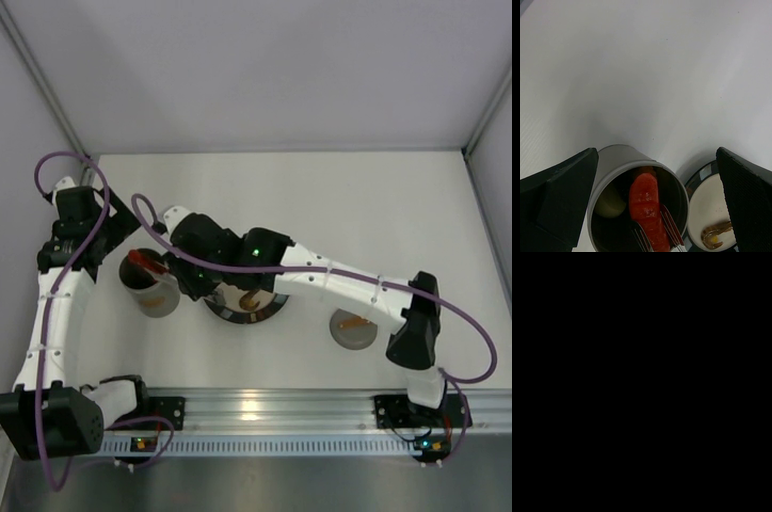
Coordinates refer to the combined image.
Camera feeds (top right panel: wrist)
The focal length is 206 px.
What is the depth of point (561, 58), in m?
0.311
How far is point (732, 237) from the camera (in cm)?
41.6
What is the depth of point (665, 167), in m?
0.203
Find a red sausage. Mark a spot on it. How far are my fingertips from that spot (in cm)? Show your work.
Where the fingertips would meet: pixel (655, 152), depth: about 14.9 cm
Red sausage: pixel (646, 202), depth: about 18.1 cm
Ahead = object depth - fingertip depth = 18.1 - 14.9 = 3.2 cm
Right of the fingertips: about -0.8 cm
Down from the fingertips: about 4.8 cm
Distance = sqrt(ahead^2 + right^2 + down^2) = sqrt(3.2^2 + (-0.8)^2 + 4.8^2) = 5.8 cm
